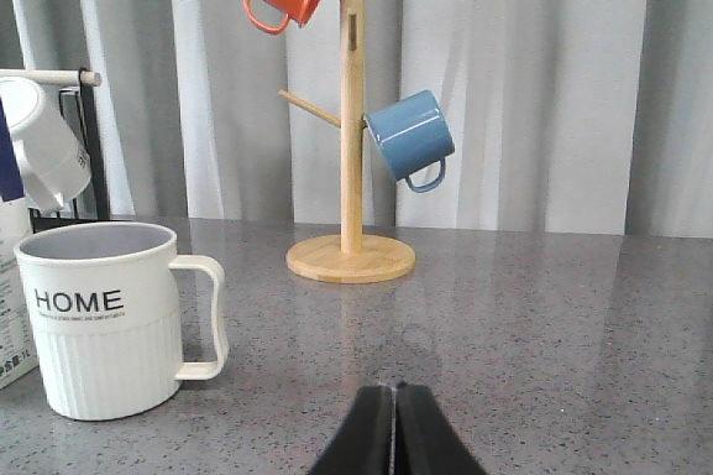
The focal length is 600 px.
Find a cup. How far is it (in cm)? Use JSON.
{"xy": [97, 278], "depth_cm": 31.4}
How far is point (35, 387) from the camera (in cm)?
38.1
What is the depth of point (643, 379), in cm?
40.6
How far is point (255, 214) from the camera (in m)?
0.81
